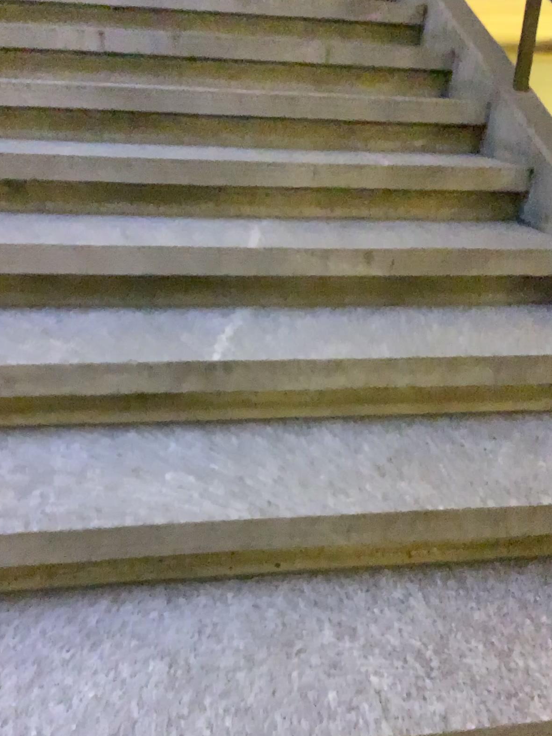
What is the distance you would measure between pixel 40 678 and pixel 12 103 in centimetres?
165

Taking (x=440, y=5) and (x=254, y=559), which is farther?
(x=440, y=5)

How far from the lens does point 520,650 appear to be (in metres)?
1.19

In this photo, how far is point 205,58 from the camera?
2556 mm

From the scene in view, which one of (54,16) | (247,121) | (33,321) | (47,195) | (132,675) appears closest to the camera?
(132,675)

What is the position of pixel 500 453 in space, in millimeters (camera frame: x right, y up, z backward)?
(438, -169, -1477)

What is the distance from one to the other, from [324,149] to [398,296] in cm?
75

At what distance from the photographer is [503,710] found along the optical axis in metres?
1.08

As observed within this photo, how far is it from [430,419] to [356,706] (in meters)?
0.70

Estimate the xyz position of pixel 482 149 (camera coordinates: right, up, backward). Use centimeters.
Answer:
(65, 69, -238)

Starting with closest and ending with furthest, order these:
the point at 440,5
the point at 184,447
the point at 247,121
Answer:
the point at 184,447, the point at 247,121, the point at 440,5

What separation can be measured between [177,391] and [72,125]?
113cm

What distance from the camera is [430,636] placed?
121cm

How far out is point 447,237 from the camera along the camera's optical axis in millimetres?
1987

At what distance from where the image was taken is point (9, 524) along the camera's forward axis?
1.17 m

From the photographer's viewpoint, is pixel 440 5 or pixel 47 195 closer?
pixel 47 195

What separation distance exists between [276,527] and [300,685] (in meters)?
0.26

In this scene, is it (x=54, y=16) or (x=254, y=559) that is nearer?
(x=254, y=559)

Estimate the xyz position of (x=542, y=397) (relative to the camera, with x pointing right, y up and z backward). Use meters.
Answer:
(0.60, -0.07, -1.70)

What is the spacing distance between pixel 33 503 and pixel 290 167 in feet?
3.87

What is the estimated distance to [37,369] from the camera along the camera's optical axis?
1.40 meters

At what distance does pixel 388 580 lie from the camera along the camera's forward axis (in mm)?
1338

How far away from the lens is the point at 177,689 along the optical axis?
1069 millimetres
